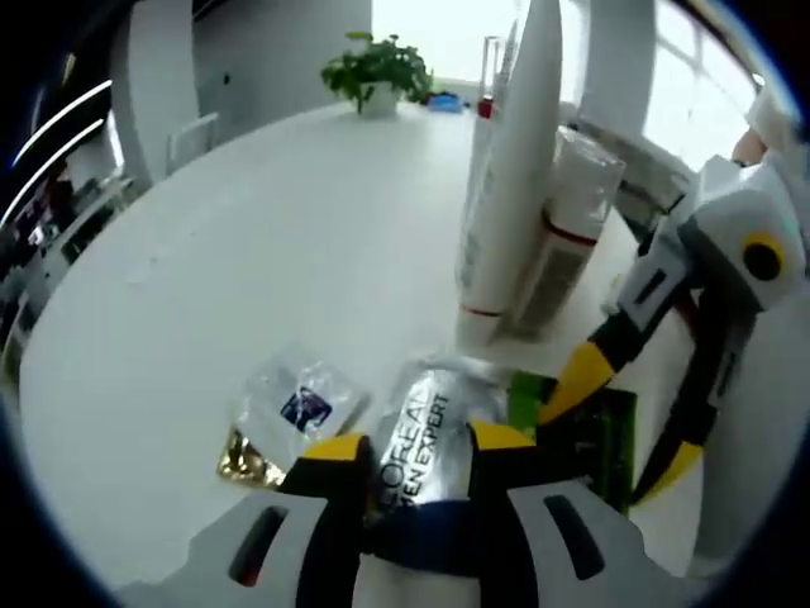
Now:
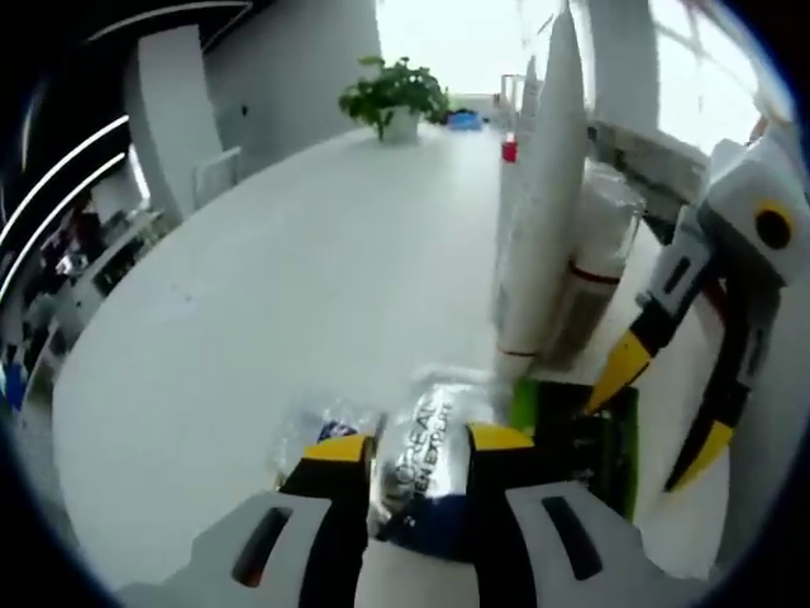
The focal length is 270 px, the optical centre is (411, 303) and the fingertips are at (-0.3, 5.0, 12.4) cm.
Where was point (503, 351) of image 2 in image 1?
[467, 309]
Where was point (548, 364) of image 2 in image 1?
[516, 331]
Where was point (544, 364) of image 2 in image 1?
[512, 331]
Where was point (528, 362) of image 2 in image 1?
[495, 323]
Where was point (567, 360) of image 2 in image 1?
[536, 328]
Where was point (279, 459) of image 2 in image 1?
[241, 414]
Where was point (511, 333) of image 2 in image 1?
[478, 290]
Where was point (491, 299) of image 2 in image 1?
[459, 259]
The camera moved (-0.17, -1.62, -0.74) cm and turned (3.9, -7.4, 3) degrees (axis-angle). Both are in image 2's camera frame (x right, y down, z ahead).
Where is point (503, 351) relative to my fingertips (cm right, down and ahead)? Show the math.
Match in image 1: (467, 309)
Lens distortion: too large to triangulate
Depth ≈ 14.3 cm
Right of the camera ≈ 5.1 cm
Down from the camera ≈ 2.7 cm
Offset = (right, down, depth) - fingertips = (5.1, 2.7, 14.3) - (-0.3, 5.0, 12.4) = (5.4, -2.3, 1.9) cm
If I closed now, would that point be between the fingertips? no
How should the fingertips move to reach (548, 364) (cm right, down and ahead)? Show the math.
Match in image 1: (516, 331)
Lens distortion: too large to triangulate
Depth ≈ 15.8 cm
Right of the camera ≈ 9.1 cm
Down from the camera ≈ 4.0 cm
Offset = (right, down, depth) - fingertips = (9.1, 4.0, 15.8) - (-0.3, 5.0, 12.4) = (9.4, -1.0, 3.4) cm
If I closed now, would that point be between the fingertips? no
